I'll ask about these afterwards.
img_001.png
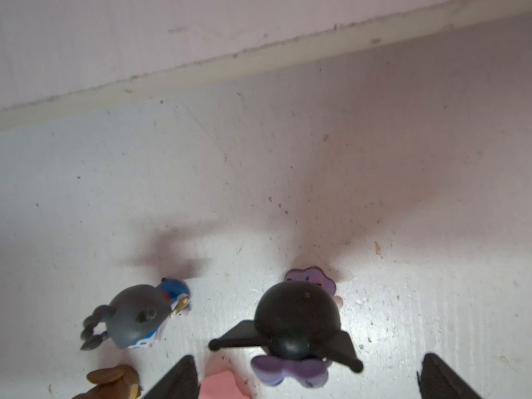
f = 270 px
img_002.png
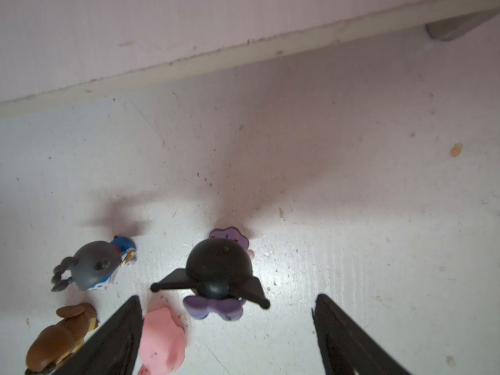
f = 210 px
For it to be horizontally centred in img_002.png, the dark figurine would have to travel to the right.
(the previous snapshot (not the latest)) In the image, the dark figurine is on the left.
